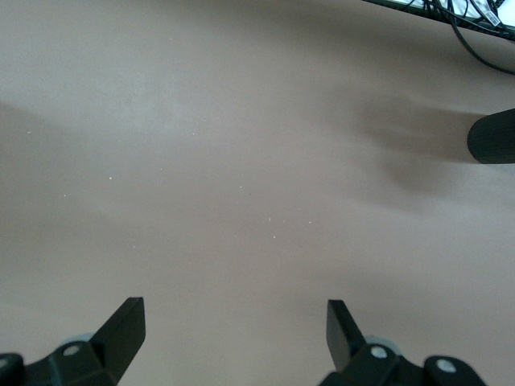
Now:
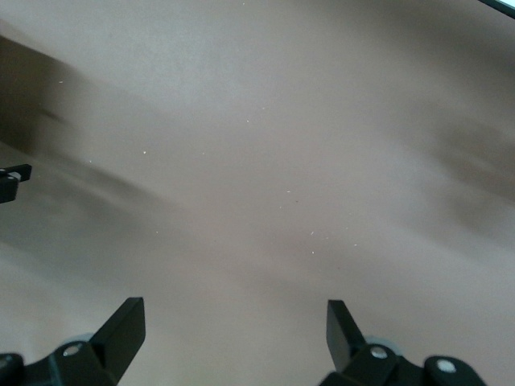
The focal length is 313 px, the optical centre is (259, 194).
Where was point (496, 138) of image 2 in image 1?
[406, 106]
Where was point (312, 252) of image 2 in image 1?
[273, 237]
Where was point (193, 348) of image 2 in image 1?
[186, 348]
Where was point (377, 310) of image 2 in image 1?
[343, 278]
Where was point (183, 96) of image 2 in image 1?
[134, 123]
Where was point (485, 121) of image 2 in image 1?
[393, 94]
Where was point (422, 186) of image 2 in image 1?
[354, 158]
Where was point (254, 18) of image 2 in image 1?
[182, 48]
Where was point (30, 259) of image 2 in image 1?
[25, 294]
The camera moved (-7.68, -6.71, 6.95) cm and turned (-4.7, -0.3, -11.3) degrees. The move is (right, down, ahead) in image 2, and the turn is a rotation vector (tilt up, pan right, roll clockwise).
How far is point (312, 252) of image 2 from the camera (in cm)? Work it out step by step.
Same point in image 1: (273, 237)
Lens distortion: small
With the camera's turn undone = (273, 237) rotated by (4.7, 0.3, 11.3) degrees = (268, 213)
Shift in x = 268 - 312 = -44 px
Pixels from centre = 268 - 259 = 9 px
Depth = (focal length * move right - pixels from centre * move ahead) / shift = (313 * (-7.68) - 9 * 6.95) / (-44) = (-2403.84 - 62.55) / (-44) = -2466.39 / (-44) = 56.1 cm
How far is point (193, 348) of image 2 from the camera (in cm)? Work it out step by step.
Same point in image 1: (186, 348)
Lens distortion: small
With the camera's turn undone = (186, 348) rotated by (4.7, 0.3, 11.3) degrees = (165, 301)
Shift in y = 301 - 348 = -47 px
Pixels from centre = 301 - 194 = 107 px
Depth = (focal length * move down - pixels from centre * move ahead) / shift = (313 * (-6.71) - 107 * 6.95) / (-47) = (-2100.23 - 743.65) / (-47) = -2843.88 / (-47) = 60.5 cm
